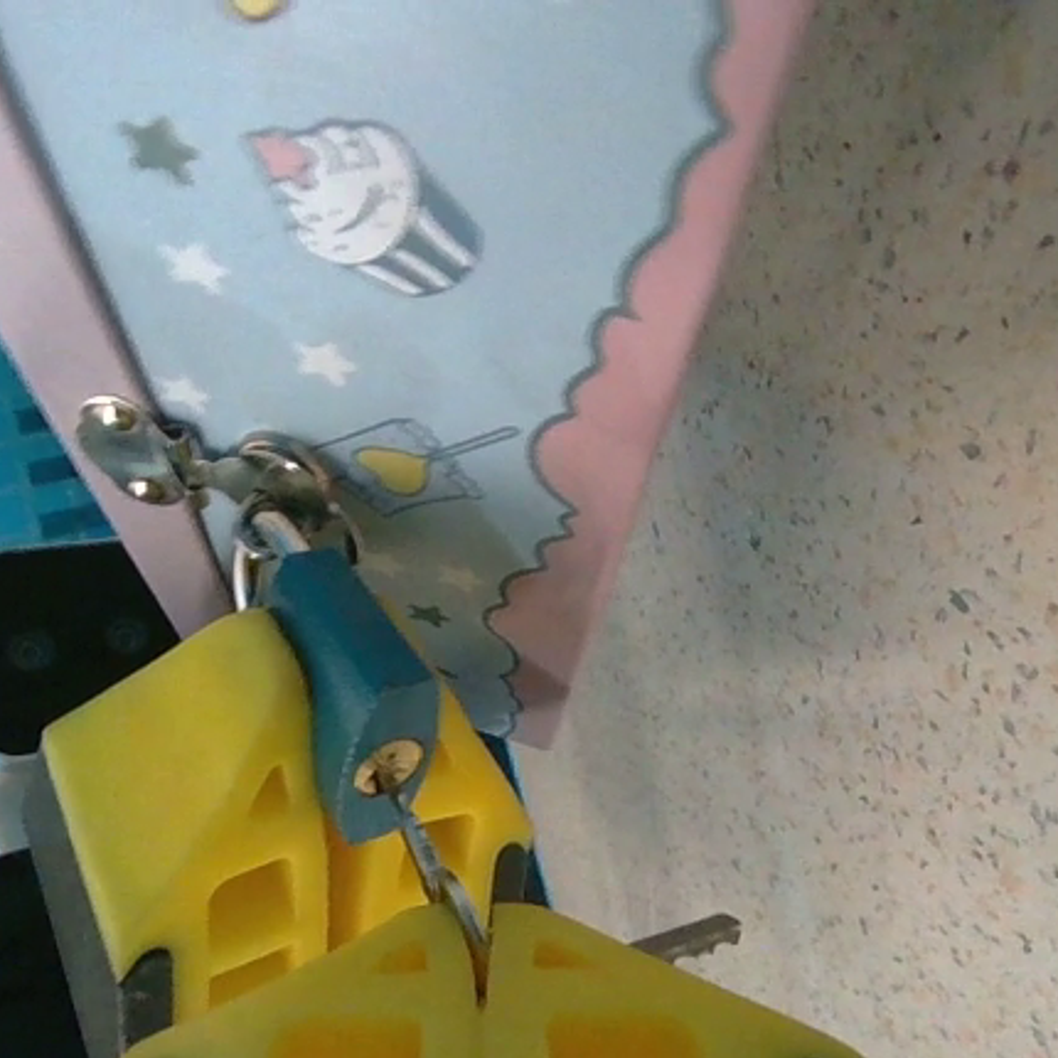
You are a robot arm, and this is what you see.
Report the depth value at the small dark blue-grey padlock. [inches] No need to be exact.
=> 4 in
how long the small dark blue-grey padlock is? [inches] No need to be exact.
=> 1 in
